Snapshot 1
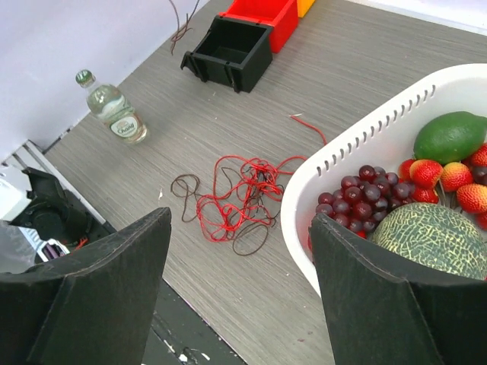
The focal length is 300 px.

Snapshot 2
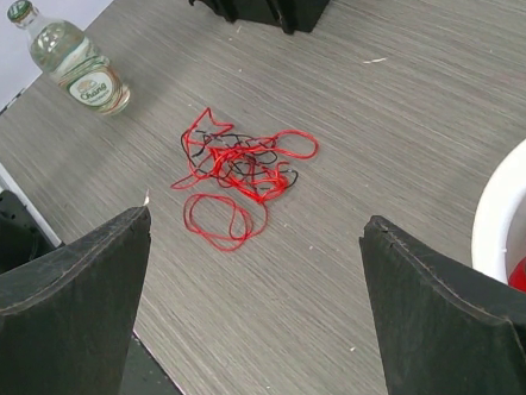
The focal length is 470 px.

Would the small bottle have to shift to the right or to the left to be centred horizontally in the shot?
Right.
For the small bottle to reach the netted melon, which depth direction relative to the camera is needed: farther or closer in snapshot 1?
Closer.
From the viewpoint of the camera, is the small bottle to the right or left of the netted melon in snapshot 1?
Left.
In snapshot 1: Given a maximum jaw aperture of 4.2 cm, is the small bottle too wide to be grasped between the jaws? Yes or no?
Yes.
